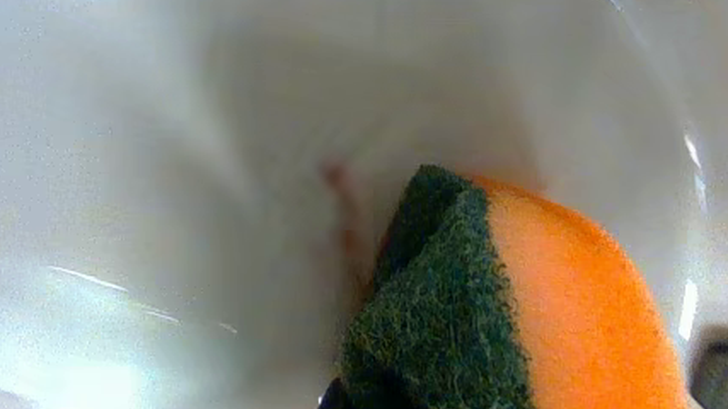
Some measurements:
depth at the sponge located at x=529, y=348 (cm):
7.0
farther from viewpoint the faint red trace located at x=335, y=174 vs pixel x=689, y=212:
pixel x=689, y=212
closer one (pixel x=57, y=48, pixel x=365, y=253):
pixel x=57, y=48
